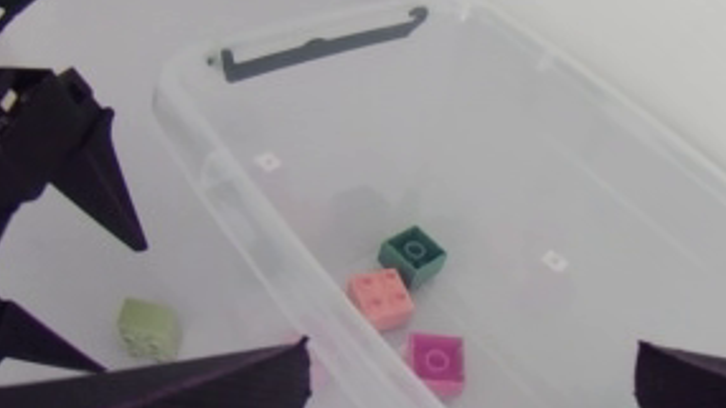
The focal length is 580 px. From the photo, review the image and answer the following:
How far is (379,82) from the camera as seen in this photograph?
32.0 centimetres

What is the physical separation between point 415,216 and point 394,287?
0.290 feet

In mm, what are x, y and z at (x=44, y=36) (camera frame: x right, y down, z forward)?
(-355, -177, 543)

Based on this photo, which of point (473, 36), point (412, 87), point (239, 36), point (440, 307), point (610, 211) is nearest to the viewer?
point (239, 36)

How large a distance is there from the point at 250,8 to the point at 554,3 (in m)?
0.346

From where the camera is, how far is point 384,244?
1.210ft

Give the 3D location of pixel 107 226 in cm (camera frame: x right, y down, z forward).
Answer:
(-14.4, 1.2, 30.1)

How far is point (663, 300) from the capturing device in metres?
0.261

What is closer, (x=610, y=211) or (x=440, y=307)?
(x=610, y=211)

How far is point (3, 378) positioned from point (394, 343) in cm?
24.9

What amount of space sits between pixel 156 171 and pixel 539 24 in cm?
45.7

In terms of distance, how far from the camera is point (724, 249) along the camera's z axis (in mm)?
227

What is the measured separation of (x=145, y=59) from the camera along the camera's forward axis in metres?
0.531

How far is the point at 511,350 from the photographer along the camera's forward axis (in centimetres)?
35.3

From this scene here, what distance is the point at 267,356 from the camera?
93 millimetres

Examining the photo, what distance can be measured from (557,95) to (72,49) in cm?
48.8

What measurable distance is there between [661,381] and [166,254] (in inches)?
13.53

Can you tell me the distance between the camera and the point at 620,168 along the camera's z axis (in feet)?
0.859

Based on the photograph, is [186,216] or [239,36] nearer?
[239,36]

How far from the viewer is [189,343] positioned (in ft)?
1.085

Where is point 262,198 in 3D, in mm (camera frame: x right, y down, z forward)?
(-31, -2, 178)

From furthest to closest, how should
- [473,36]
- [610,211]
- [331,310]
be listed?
[473,36]
[610,211]
[331,310]
